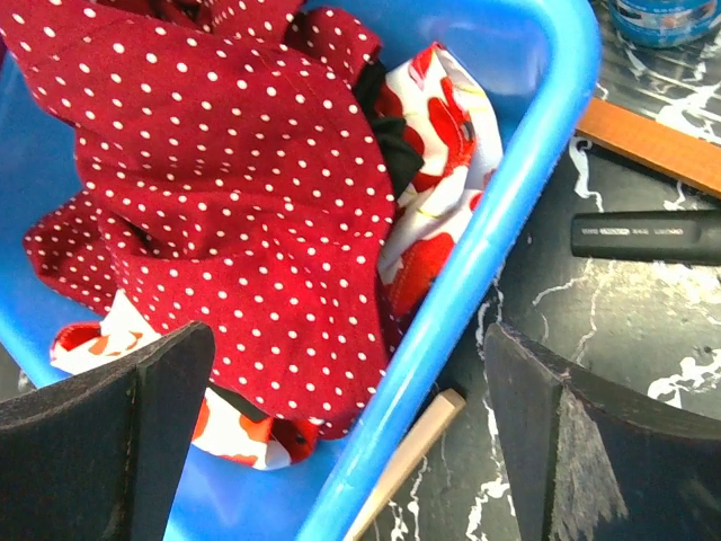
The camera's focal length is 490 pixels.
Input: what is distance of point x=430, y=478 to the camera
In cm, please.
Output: 31.0 centimetres
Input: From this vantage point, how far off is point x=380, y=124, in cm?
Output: 23.8 centimetres
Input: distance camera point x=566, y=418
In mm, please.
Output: 88 millimetres
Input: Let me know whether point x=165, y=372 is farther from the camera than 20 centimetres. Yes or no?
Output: No
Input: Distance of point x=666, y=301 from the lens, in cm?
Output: 25.6 centimetres
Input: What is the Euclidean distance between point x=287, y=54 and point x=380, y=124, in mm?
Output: 54 millimetres
